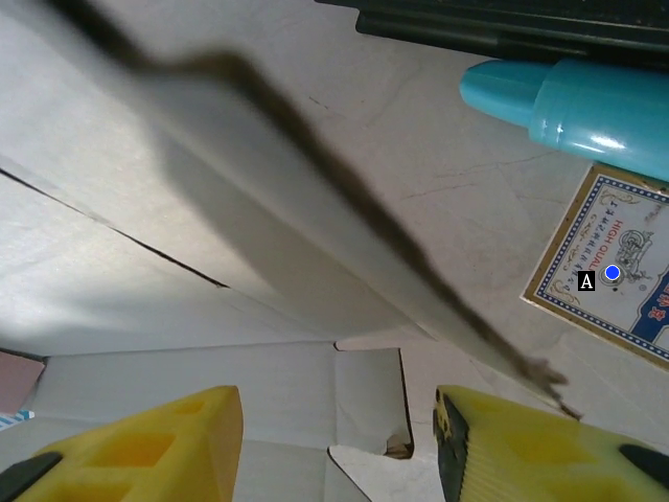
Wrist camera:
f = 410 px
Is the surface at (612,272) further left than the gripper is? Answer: No
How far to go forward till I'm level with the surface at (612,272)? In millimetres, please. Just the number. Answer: 64
